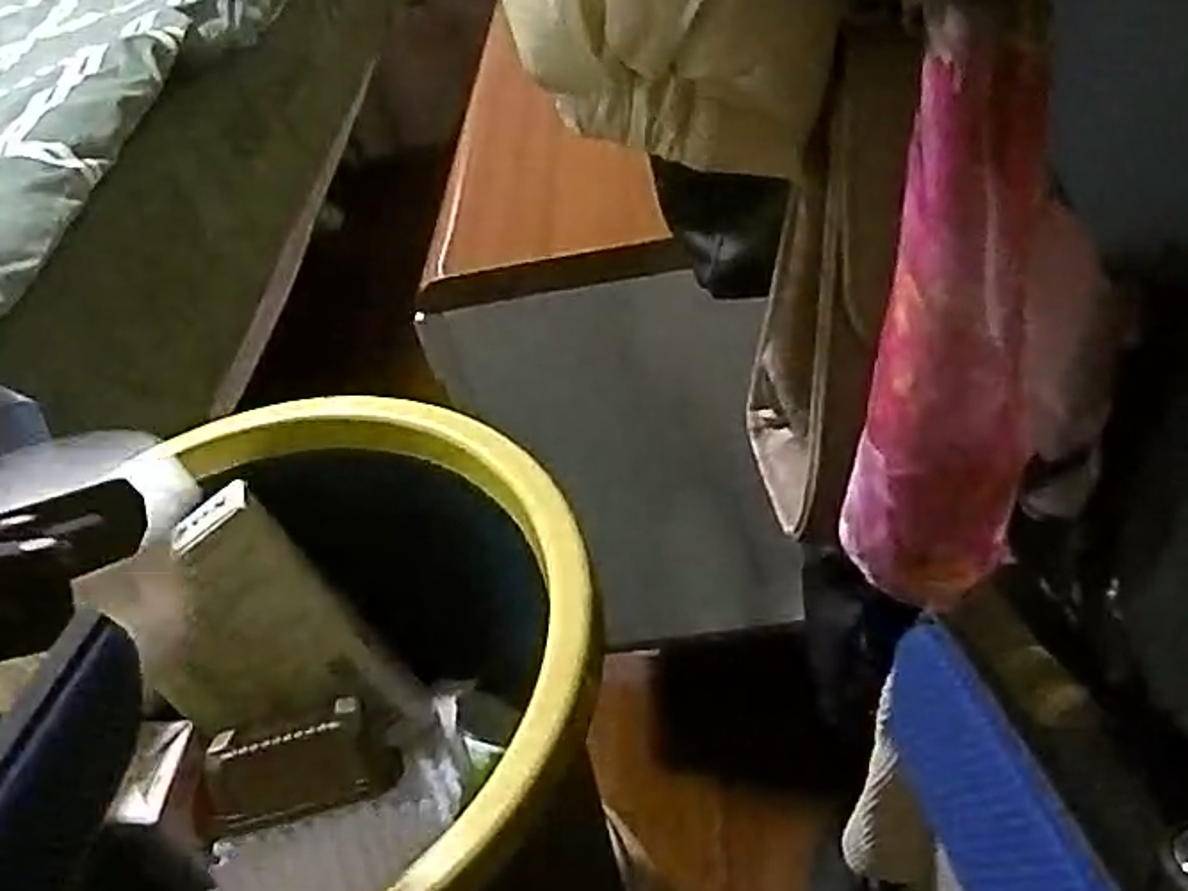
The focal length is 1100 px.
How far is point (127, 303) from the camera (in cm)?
113.3
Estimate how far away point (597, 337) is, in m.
0.704
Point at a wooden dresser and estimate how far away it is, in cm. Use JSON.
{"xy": [569, 323], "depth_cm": 69.9}
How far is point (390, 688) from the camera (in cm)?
40.1
